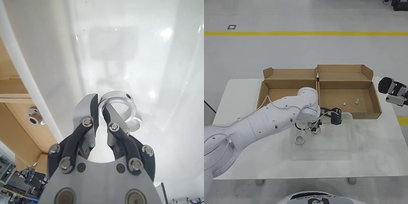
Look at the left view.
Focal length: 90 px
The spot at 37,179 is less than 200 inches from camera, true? yes
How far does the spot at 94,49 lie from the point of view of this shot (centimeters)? approx. 13.9 centimeters
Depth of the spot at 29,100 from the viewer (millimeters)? approx. 122 millimeters
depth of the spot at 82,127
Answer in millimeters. approx. 81 millimeters
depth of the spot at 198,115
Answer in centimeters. approx. 16.7 centimeters
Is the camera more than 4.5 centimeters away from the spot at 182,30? yes
